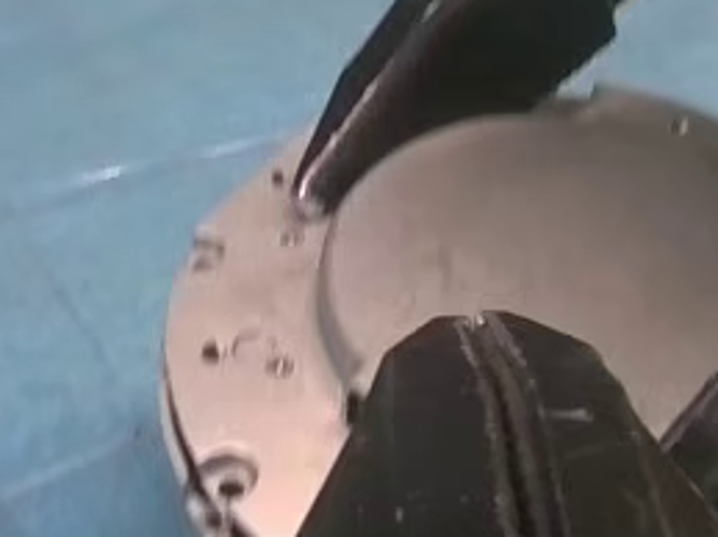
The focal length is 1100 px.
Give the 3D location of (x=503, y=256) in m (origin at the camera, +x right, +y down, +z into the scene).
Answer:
(0.017, -0.001, 0.129)

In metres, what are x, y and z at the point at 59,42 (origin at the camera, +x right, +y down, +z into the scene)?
(-0.074, -0.056, 0.267)

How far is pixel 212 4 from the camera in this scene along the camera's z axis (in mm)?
281

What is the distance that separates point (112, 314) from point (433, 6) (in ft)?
0.28

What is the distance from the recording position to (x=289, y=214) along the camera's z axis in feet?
0.46

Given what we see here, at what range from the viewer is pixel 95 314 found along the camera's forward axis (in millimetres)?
189

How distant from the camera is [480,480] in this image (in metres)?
0.07

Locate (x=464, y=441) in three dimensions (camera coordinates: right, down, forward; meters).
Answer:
(0.007, 0.012, 0.075)

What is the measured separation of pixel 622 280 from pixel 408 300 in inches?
0.99

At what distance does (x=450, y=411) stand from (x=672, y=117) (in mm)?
88

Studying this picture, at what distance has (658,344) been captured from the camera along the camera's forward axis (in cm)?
12.0

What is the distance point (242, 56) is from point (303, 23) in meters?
0.02

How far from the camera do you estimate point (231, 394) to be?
123 millimetres

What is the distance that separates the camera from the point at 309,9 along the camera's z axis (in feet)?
0.91

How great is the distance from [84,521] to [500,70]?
0.09m

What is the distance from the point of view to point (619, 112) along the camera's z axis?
0.15 meters

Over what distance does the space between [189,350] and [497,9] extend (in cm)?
6.0

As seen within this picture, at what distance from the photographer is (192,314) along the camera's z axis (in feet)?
0.43
